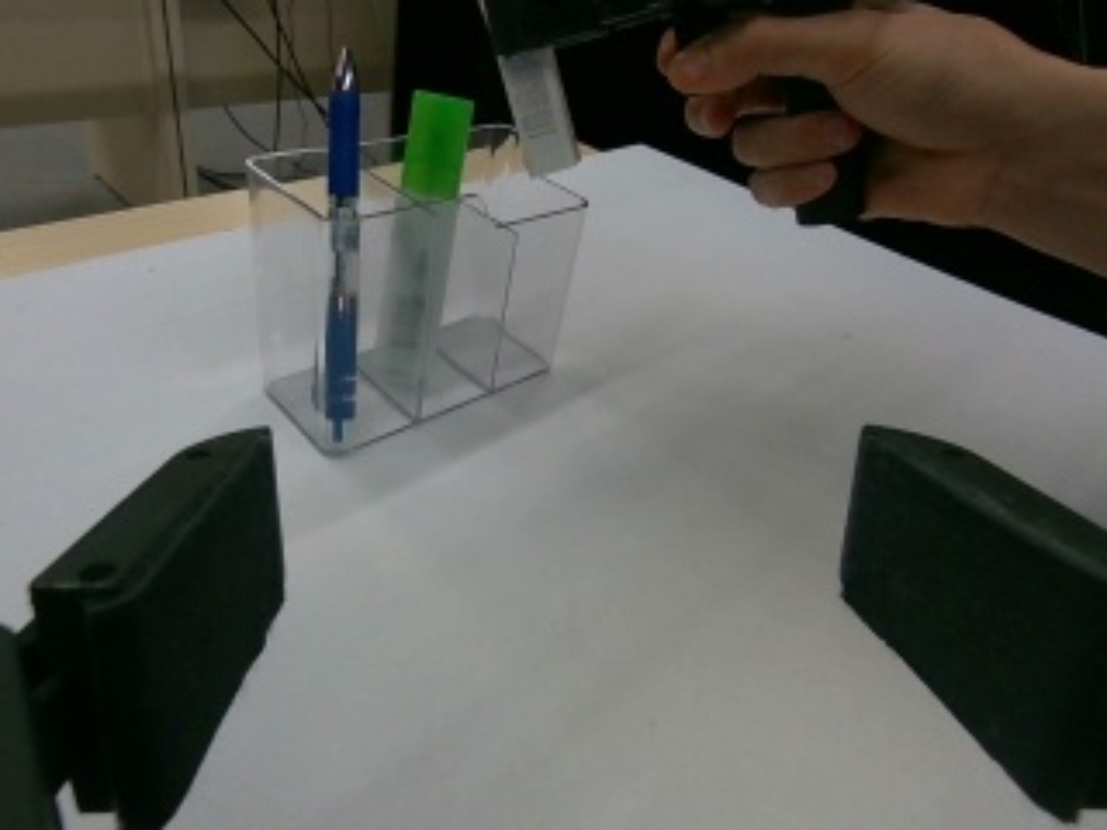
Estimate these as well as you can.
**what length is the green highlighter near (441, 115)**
roughly 11.6 centimeters

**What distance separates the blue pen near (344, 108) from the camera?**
roughly 27.4 centimeters

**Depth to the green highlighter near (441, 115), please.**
roughly 29.2 centimeters

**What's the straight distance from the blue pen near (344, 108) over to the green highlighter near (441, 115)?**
roughly 3.9 centimeters

